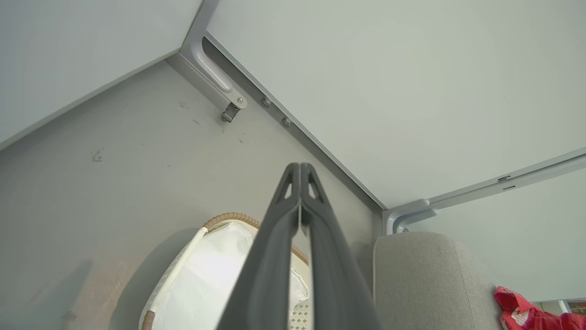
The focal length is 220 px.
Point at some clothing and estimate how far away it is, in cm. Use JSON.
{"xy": [531, 316], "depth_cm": 43.6}
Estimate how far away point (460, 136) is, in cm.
63.6
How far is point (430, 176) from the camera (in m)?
0.756
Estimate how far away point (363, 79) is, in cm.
59.9
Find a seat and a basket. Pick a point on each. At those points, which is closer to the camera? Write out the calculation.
Seat: pixel (425, 279), depth ≈ 51.6 cm
Basket: pixel (229, 217), depth ≈ 36.3 cm
Compare the depths: 36.3 < 51.6
Answer: basket
